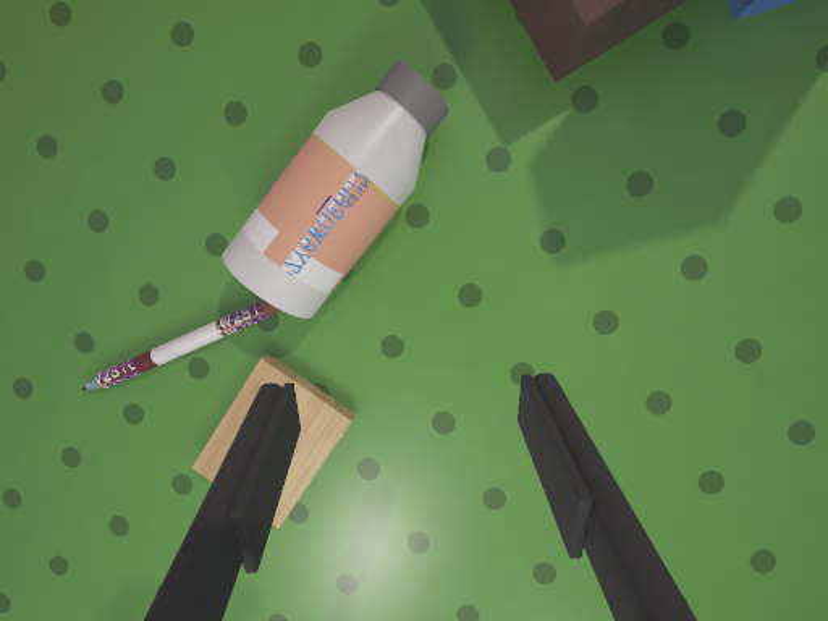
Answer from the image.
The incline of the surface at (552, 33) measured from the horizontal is 90 degrees.
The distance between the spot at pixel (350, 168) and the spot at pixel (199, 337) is 12.0 centimetres.
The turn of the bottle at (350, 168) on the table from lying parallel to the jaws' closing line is 48 degrees.
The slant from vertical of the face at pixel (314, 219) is 77 degrees.
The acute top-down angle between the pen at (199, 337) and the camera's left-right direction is 23 degrees.
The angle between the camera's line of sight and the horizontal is 82 degrees.
